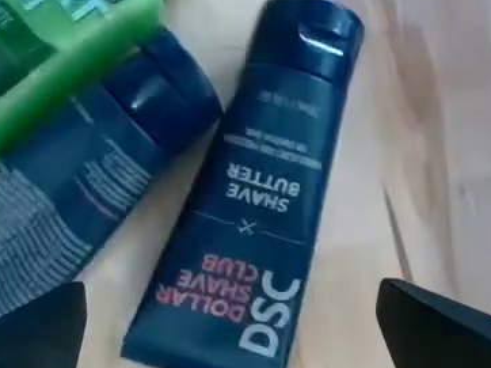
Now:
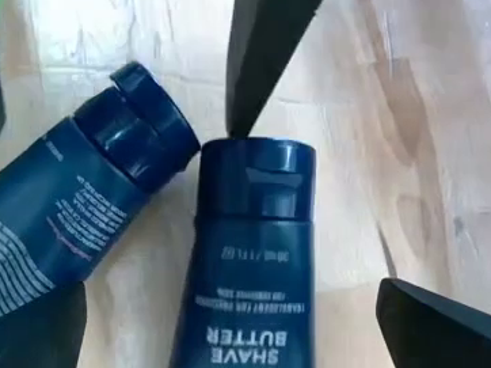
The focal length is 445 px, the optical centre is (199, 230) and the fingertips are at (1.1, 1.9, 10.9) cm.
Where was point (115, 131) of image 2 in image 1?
[142, 92]
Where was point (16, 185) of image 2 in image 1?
[47, 147]
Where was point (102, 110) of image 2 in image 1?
[129, 72]
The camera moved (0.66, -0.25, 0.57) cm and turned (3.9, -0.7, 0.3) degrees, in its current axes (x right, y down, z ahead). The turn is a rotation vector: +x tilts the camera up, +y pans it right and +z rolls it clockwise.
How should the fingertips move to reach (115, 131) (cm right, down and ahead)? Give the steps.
In image 1: (142, 92)
Lens distortion: small
With the camera's turn undone = (142, 92) rotated by (-3.9, 0.7, -0.3) degrees = (148, 125)
Shift in x = 148 − 115 = 33 px
Pixels from centre = 148 − 199 = -51 px
Depth = (focal length × move right − pixels from centre × move ahead) ÷ shift = (445 × 0.66 − (-51) × 0.57) ÷ 33 = (293.7 − (-29.07)) ÷ 33 = 322.77 ÷ 33 = 9.8 cm
Right of the camera = (x − centre x) × depth ÷ focal length = (115 − 199) × 9.8 ÷ 445 = -1.8 cm
Down from the camera = (y − centre y) × depth ÷ focal length = (131 − 230) × 9.8 ÷ 445 = -2.2 cm
Offset = (right, down, depth) − fingertips = (-1.8, -2.2, 9.8) − (1.1, 1.9, 10.9) = (-2.9, -4.1, -1.1) cm
If I closed now, would that point be between the fingertips? no
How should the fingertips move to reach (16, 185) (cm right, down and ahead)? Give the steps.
In image 1: (47, 147)
Lens distortion: small
With the camera's turn undone = (47, 147) rotated by (-3.9, 0.7, -0.3) degrees = (54, 179)
Shift in x = 54 − 16 = 38 px
Pixels from centre = 54 − 199 = -145 px
Depth = (focal length × move right − pixels from centre × move ahead) ÷ shift = (445 × 0.66 − (-145) × 0.57) ÷ 38 = (293.7 − (-82.65)) ÷ 38 = 376.35 ÷ 38 = 9.9 cm
Right of the camera = (x − centre x) × depth ÷ focal length = (16 − 199) × 9.9 ÷ 445 = -4.1 cm
Down from the camera = (y − centre y) × depth ÷ focal length = (185 − 230) × 9.9 ÷ 445 = -1.0 cm
Offset = (right, down, depth) − fingertips = (-4.1, -1.0, 9.9) − (1.1, 1.9, 10.9) = (-5.2, -2.9, -1.0) cm
If I closed now, would that point be between the fingertips? no
